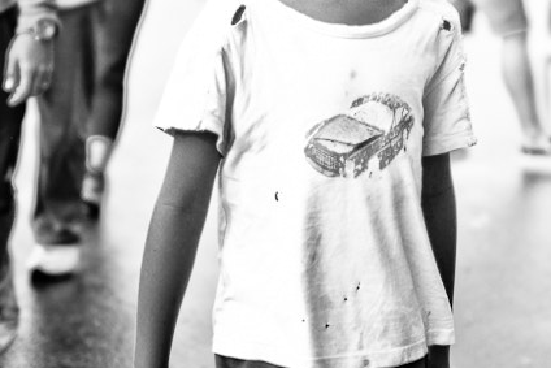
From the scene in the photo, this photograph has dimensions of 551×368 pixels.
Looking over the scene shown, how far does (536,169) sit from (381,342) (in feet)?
16.1

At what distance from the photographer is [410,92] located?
2.32 m

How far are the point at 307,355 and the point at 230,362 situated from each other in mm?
135

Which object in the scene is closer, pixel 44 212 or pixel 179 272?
pixel 179 272

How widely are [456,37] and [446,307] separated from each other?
1.45ft

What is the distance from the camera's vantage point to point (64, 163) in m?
5.26

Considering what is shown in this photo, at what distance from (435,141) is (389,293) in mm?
294

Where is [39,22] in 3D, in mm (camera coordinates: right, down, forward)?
(-618, -423, 3894)

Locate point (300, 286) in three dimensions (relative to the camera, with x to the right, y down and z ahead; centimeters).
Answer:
(4, 16, 228)

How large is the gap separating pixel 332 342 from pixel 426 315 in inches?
7.3

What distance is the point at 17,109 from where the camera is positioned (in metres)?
4.07

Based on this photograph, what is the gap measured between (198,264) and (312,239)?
329 cm

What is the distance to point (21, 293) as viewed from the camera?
16.8 ft

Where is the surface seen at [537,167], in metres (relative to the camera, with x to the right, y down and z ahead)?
(1.27, -0.08, 7.15)

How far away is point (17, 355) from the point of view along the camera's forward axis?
4.44 m

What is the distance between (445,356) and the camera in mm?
2448

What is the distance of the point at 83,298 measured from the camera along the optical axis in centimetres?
502

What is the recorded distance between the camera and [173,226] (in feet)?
7.50

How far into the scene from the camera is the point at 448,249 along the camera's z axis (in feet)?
8.18
